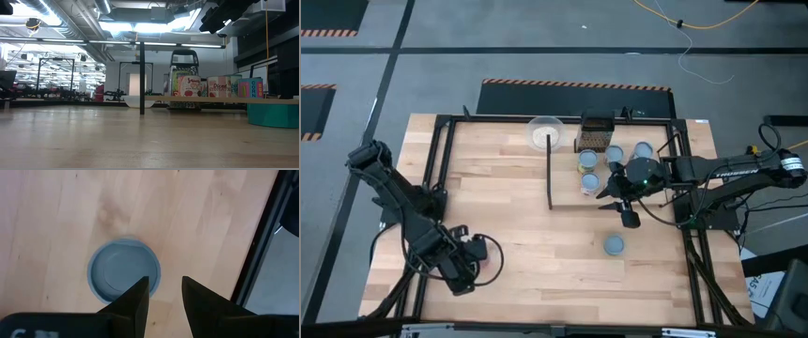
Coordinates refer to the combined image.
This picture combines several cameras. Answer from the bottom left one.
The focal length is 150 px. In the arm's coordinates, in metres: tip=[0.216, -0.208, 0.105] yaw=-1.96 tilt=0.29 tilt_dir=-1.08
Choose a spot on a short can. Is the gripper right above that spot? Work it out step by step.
Short can: at (124, 271)
Going straight down, the gripper lands at: (143, 259)
Offset right in the image ≈ -0.028 m
Offset up in the image ≈ -0.018 m
Image right, in the arm's axes = (cos(yaw), sin(yaw)) = (cos(-1.96), sin(-1.96)) = (-0.379, -0.925)
Image up, in the arm's axes = (-sin(yaw), cos(yaw)) = (0.925, -0.379)
Move = offset right × image right + offset up × image up = -0.028 × (-0.379, -0.925) + (-0.018) × (0.925, -0.379) = (-0.006, 0.033) m
Goal = tip + move = (0.216, -0.208) + (-0.006, 0.033) = (0.210, -0.175) m
Length of the move = √((-0.006)² + 0.033²) = 0.034 m
Lined up (within 0.02 m)? 0.034 ≥ 0.02, so no
